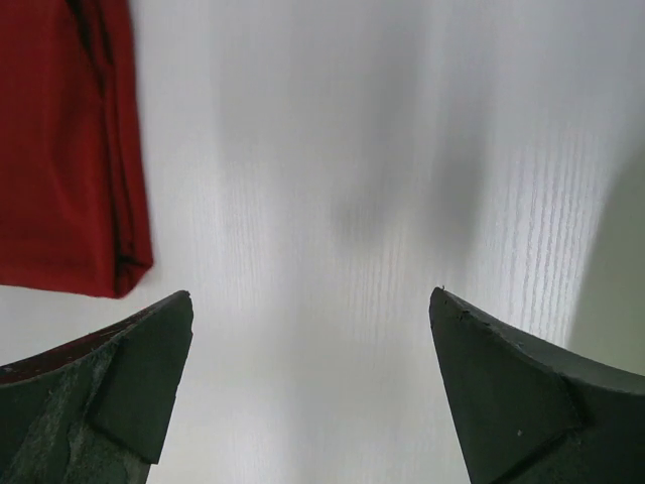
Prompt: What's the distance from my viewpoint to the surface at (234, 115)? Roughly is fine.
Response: 10 inches

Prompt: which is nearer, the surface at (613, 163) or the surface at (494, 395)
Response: the surface at (494, 395)

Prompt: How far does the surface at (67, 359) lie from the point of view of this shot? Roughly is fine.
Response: 3 inches

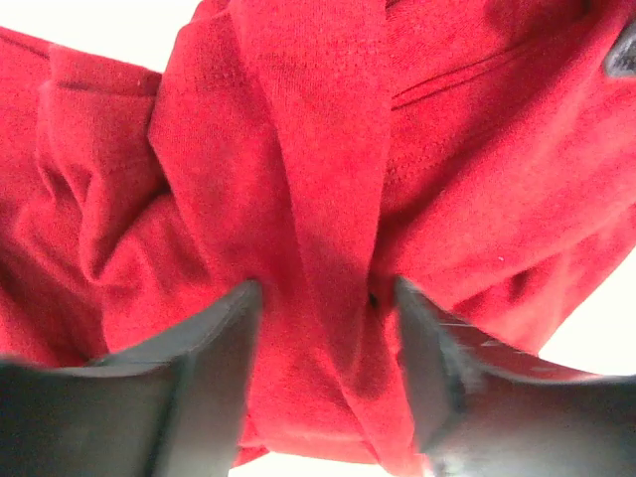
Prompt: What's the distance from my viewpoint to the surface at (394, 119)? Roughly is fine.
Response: 6 inches

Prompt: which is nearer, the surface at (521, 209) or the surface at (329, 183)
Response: the surface at (329, 183)

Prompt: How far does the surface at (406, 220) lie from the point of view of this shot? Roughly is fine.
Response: 6 inches

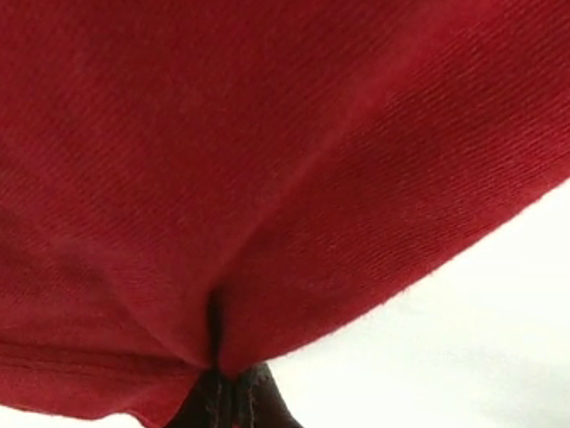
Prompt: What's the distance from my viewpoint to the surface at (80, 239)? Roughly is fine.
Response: 4 inches

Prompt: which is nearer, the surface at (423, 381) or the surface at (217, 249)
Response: the surface at (217, 249)

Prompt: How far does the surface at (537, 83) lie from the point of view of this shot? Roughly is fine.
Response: 3 inches

